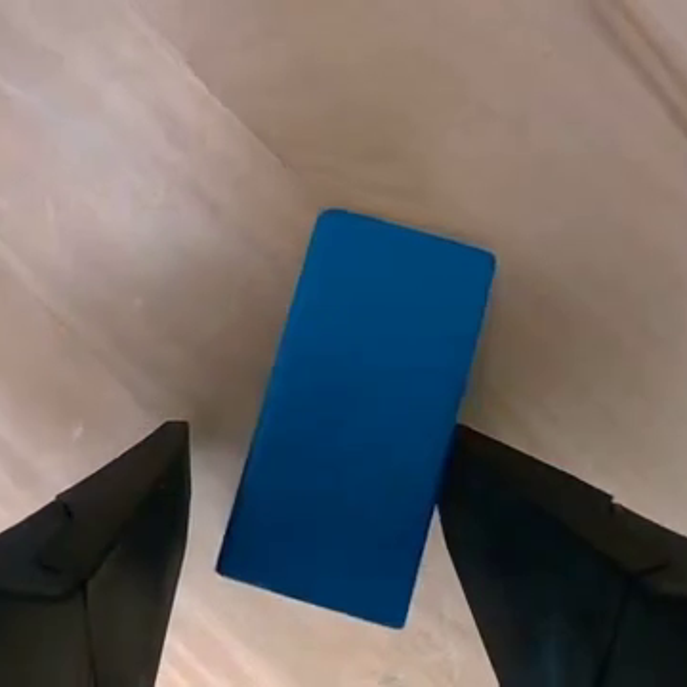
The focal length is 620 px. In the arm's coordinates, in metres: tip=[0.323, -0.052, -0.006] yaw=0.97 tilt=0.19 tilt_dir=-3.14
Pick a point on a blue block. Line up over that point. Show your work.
Blue block: at (346, 457)
Going straight down, the gripper lands at: (317, 456)
Error right in the picture ≈ 0.004 m
Error up in the picture ≈ 0.006 m
Picture right, in the arm's axes = (cos(yaw), sin(yaw)) = (cos(0.97), sin(0.97)) = (0.565, 0.825)
Picture up, in the arm's axes = (-sin(yaw), cos(yaw)) = (-0.825, 0.565)
Move = error right × picture right + error up × picture up = 0.004 × (0.565, 0.825) + 0.006 × (-0.825, 0.565) = (-0.003, 0.007) m
Target = tip + move = (0.323, -0.052) + (-0.003, 0.007) = (0.320, -0.045) m
Length of the move = √((-0.003)² + 0.007²) = 0.008 m
Already lined up (within 0.02 m)? 0.008 < 0.02, so yes
